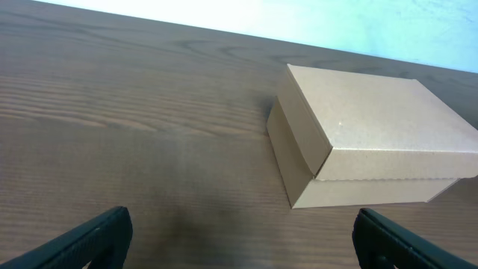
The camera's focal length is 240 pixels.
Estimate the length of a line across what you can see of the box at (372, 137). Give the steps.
Physical span ≈ 15.7 cm
Edge pixels: (369, 75), (376, 203)
Span in pixels = sqrt((376 - 369)^2 + (203 - 75)^2) = 128 px
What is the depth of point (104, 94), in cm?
33.7
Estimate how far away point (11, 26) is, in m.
0.412
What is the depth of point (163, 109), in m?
0.338
